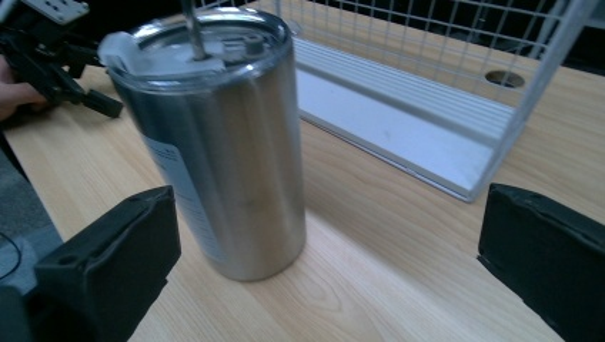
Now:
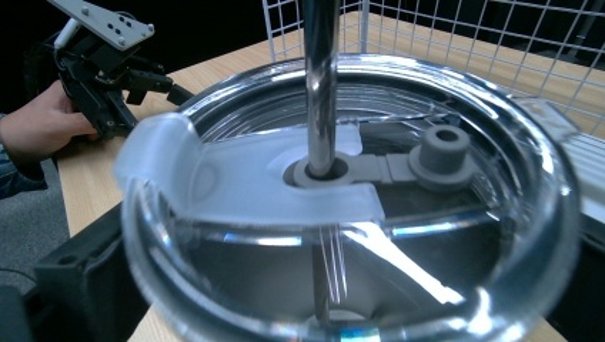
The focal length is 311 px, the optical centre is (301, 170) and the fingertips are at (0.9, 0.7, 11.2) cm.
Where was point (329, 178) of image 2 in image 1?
[204, 59]
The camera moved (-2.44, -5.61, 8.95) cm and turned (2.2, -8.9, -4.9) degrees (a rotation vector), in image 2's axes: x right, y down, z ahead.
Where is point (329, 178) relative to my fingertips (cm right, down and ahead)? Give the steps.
Match in image 1: (204, 59)
Lens distortion: small
Corrected for the turn = (204, 59) rotated by (-2.2, 8.9, 4.9) degrees = (265, 70)
Disparity in y = 70 - 178 = -108 px
Pixels from centre = 70 - 170 = -100 px
Depth = (focal length · move down - pixels from centre · move ahead) / disparity = (311 · (-5.61) - (-100) · 8.95) / (-108) = (-1744.71 - (-895)) / (-108) = -849.71 / (-108) = 7.9 cm
Right of the camera = (x - centre x) · depth / focal length = (329 - 301) · 7.9 / 311 = 0.7 cm
Down from the camera = (y - centre y) · depth / focal length = (178 - 170) · 7.9 / 311 = 0.2 cm
From the fingertips = (right, down, depth) - fingertips = (0.7, 0.2, 7.9) - (0.9, 0.7, 11.2) = (-0.2, -0.5, -3.3) cm
Between the fingers? maybe
